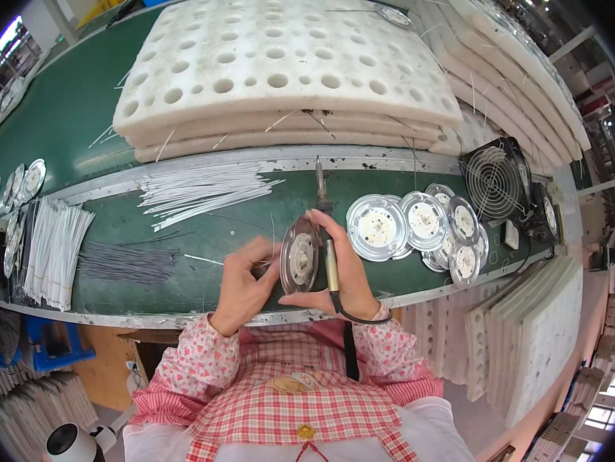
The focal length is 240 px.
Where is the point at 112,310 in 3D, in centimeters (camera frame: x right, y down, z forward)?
(-33.1, 13.0, 28.0)

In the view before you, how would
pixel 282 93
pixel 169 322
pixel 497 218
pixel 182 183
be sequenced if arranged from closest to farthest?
pixel 282 93, pixel 169 322, pixel 182 183, pixel 497 218

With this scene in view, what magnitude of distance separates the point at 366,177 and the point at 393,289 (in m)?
0.194

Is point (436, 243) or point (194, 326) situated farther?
point (436, 243)

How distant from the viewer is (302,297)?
263 millimetres

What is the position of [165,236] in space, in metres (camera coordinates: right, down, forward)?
(-0.222, 0.007, 0.321)

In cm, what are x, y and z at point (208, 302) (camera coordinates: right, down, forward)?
(-14.8, 10.6, 31.9)

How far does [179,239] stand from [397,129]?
40.0 cm

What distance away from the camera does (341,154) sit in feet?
1.277

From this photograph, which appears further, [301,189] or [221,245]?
[301,189]

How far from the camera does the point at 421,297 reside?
0.376 meters

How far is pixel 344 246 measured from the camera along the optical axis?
10.71 inches

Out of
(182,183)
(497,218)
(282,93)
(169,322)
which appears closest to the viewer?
(282,93)

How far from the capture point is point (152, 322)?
0.293m

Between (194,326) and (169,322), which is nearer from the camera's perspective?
(194,326)

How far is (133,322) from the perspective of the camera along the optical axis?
286mm

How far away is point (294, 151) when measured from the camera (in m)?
0.374

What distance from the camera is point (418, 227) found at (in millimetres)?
379

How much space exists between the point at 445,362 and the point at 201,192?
1.030 m

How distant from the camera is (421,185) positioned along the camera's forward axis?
16.04 inches

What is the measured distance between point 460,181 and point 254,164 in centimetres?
43.1

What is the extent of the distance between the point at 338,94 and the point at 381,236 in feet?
0.741

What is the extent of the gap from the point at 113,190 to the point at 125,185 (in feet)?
0.105
